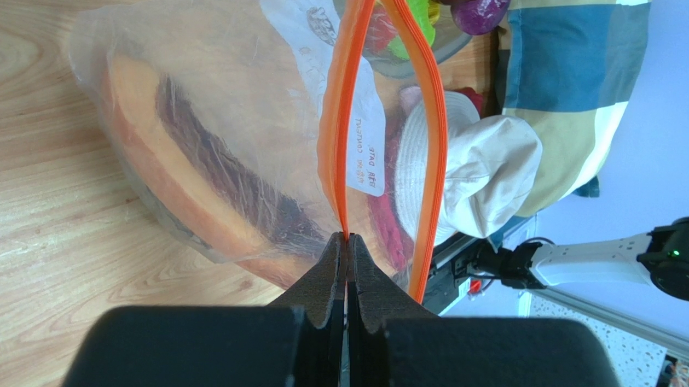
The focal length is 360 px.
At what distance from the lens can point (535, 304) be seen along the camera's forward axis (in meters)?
1.059

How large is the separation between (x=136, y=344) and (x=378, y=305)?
0.178ft

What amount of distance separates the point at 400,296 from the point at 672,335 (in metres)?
1.085

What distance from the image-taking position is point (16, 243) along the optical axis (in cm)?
26.9

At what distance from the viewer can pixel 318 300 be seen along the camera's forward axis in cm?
8.0

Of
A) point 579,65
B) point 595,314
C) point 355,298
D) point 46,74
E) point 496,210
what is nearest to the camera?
point 355,298

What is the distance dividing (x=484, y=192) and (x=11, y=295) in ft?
1.723

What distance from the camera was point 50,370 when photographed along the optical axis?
0.301 m

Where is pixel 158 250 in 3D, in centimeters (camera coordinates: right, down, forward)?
(-17.7, 5.4, 33.9)

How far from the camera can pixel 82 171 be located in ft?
0.941

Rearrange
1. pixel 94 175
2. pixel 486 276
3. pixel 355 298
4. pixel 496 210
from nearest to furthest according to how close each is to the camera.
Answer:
pixel 355 298
pixel 94 175
pixel 496 210
pixel 486 276

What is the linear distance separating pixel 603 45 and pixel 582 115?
0.112m

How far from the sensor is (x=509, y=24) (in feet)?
1.870

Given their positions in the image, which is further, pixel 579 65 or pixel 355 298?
pixel 579 65

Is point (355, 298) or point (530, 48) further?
point (530, 48)

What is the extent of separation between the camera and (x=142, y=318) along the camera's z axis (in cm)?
3.3

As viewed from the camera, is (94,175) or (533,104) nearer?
(94,175)

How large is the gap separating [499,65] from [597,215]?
0.498m

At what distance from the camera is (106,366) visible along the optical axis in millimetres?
30

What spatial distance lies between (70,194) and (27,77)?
8.9 cm

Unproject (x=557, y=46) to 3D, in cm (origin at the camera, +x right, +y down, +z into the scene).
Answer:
(33.3, -23.0, 54.7)

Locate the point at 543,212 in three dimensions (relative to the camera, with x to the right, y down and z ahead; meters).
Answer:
(0.537, 0.053, 0.948)

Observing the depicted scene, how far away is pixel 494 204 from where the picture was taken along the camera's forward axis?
510 mm
